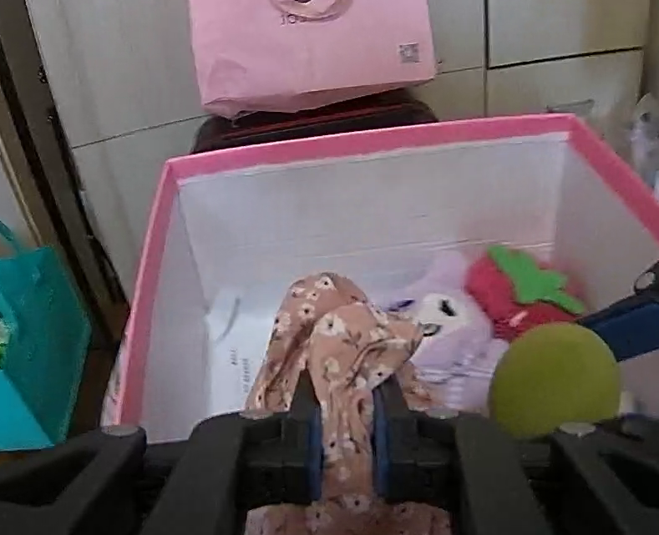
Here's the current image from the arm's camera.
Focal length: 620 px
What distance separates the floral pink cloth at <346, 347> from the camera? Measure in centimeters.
14.2

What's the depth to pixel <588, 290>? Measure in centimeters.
29.6

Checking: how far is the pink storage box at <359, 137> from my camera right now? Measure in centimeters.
28.4

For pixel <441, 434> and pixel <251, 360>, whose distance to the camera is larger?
pixel <251, 360>

